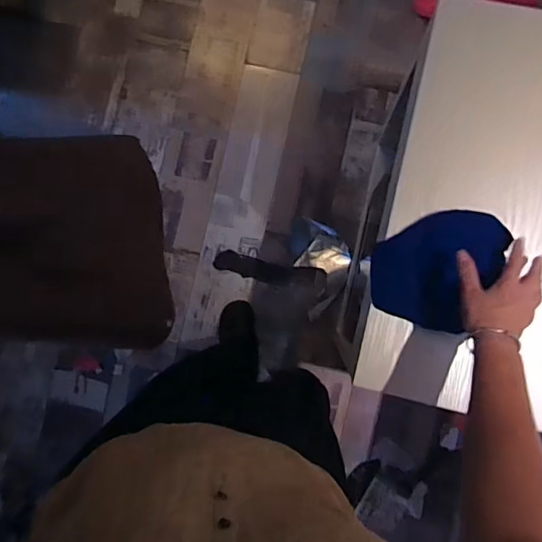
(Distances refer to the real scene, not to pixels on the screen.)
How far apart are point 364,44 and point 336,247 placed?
576 millimetres

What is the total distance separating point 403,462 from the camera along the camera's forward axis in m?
1.281

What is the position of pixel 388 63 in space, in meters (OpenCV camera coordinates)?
(0.324, -0.574, 1.347)

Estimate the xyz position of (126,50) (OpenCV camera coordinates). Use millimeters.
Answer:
(-416, -634, 1406)

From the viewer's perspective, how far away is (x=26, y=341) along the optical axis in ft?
4.416

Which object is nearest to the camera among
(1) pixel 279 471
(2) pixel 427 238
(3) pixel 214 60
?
(1) pixel 279 471

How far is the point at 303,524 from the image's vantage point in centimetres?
32.4

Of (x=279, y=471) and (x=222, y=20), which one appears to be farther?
(x=222, y=20)

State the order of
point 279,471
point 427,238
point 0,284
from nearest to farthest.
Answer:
1. point 279,471
2. point 427,238
3. point 0,284

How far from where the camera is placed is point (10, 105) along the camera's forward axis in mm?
1422

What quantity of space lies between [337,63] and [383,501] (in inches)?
47.19

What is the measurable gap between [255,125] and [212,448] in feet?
3.752

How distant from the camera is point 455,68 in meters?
0.685

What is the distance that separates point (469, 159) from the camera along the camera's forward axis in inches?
27.17

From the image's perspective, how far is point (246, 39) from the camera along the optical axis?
1.403 m

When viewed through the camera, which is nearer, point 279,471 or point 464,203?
point 279,471

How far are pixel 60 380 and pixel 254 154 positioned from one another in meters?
0.846

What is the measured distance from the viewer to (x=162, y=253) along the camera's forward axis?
137.9 cm

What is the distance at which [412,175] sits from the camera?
69.1cm

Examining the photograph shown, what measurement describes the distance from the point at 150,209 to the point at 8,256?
0.383 metres

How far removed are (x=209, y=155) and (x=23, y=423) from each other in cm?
91.5

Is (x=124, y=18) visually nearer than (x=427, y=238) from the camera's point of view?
No

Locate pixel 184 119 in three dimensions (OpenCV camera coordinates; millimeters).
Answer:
(-248, -434, 1399)
